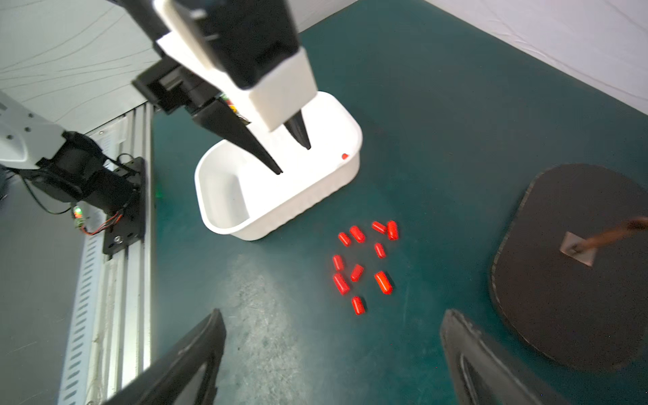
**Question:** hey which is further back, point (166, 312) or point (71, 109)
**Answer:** point (71, 109)

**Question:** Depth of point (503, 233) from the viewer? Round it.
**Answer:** 11 inches

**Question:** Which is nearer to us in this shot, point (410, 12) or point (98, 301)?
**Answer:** point (98, 301)

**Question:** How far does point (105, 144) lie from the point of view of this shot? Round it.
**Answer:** 23 inches

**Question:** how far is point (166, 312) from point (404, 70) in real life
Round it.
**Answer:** 23 inches

